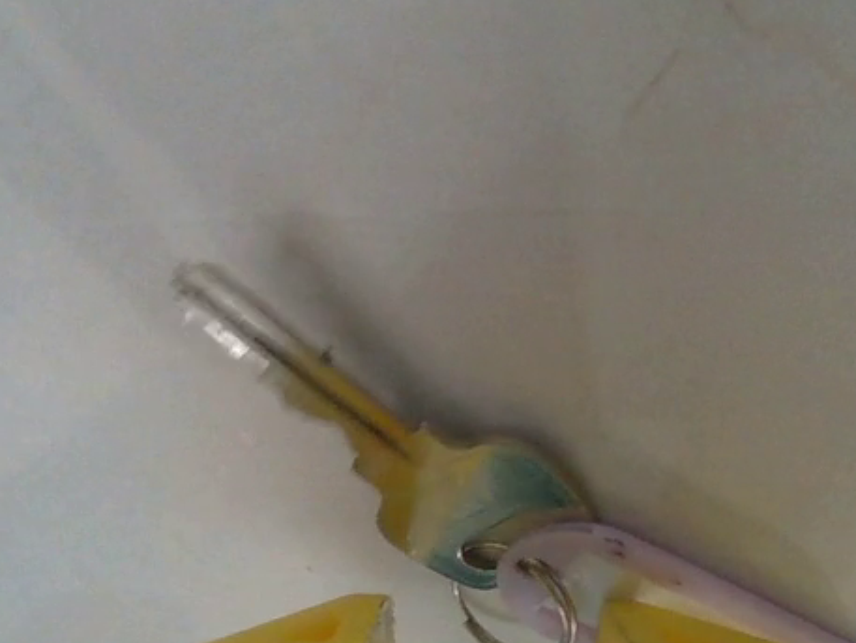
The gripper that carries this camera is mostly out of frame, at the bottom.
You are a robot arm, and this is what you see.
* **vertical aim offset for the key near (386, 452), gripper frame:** 2.5 centimetres up
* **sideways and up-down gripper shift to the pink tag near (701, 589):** 2.2 centimetres to the right / 1.3 centimetres up
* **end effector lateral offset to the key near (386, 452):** 1.4 centimetres to the left
